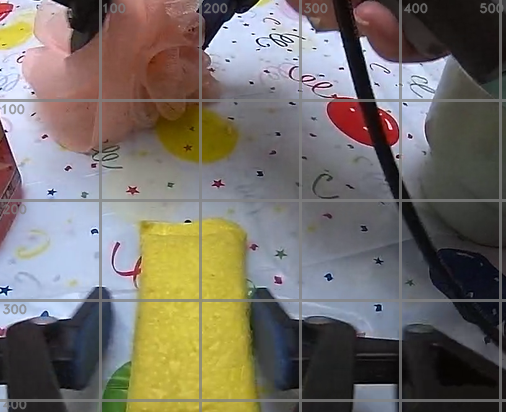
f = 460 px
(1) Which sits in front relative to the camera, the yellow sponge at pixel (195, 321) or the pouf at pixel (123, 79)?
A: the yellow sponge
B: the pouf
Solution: A
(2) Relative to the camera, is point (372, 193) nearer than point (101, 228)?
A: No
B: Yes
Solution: A
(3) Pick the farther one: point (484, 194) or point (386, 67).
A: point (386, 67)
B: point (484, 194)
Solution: A
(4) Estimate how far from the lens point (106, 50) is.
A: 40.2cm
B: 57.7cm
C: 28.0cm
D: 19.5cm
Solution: D
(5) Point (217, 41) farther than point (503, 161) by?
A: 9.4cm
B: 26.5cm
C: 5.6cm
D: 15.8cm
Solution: D
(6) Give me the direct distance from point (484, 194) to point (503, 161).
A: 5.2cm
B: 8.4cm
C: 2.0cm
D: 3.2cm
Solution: C
